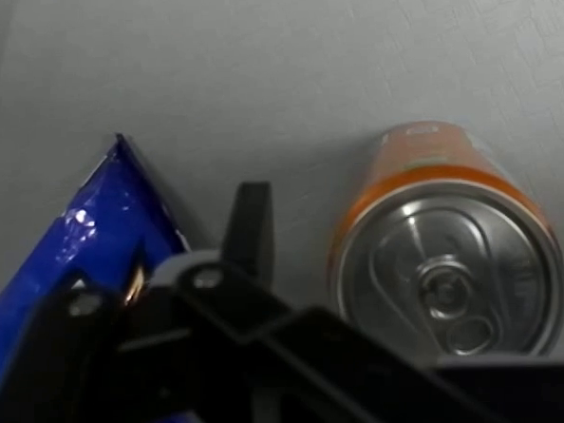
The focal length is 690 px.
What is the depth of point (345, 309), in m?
0.16
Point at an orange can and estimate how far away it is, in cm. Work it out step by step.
Pixel: (442, 258)
Endpoints: (355, 202), (562, 305)
Size in pixels = √((562 − 355)² + (305 − 202)²) = 231 px
True size ≈ 5.3 cm
Distance = focal length × true size / size in pixels = 690 × 5.3 / 231 = 15.8 cm
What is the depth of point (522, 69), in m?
0.25
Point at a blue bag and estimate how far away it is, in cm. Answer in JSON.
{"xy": [114, 222], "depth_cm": 25.0}
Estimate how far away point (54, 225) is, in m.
0.26
